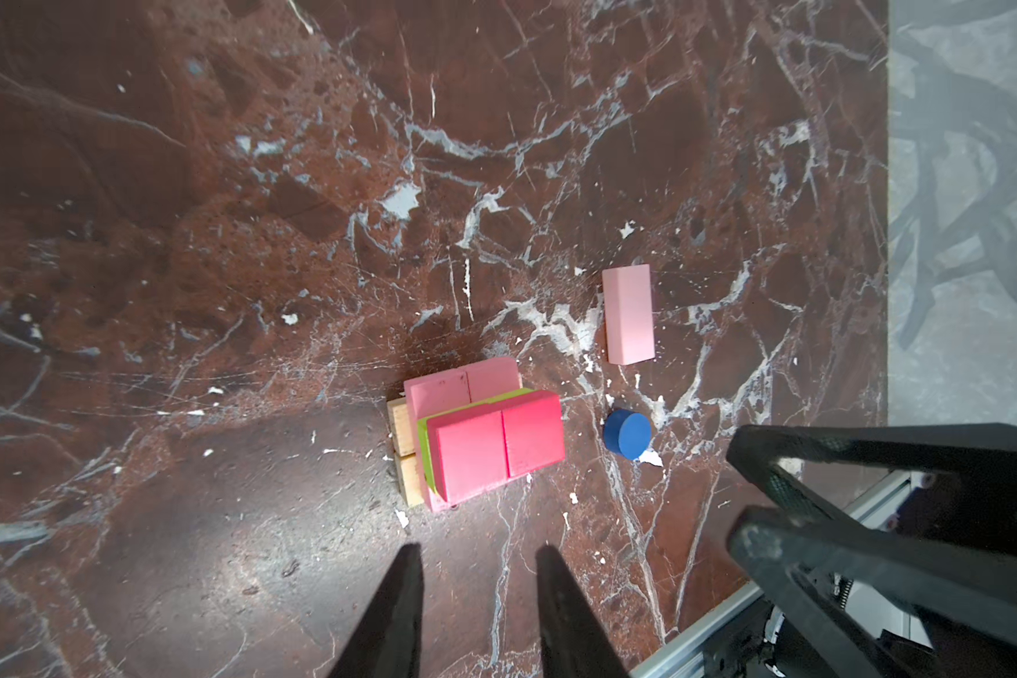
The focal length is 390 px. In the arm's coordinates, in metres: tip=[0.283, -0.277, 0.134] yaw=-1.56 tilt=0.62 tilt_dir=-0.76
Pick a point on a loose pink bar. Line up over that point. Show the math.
Loose pink bar: at (629, 313)
Going straight down, the gripper lands at: (374, 444)
Error right in the image: about 0.162 m
Error up in the image: about 0.065 m
Image right, in the arm's axes = (cos(yaw), sin(yaw)) = (cos(-1.56), sin(-1.56)) = (0.011, -1.000)
Image up, in the arm's axes = (-sin(yaw), cos(yaw)) = (1.000, 0.011)
Move = error right * image right + error up * image up = 0.162 * (0.011, -1.000) + 0.065 * (1.000, 0.011) = (0.067, -0.161) m
Target = tip + move = (0.283, -0.277) + (0.067, -0.161) = (0.350, -0.438) m
Length of the move = sqrt(0.067^2 + (-0.161)^2) = 0.174 m
Lined up to begin with (within 0.02 m)? 0.174 >= 0.02, so no
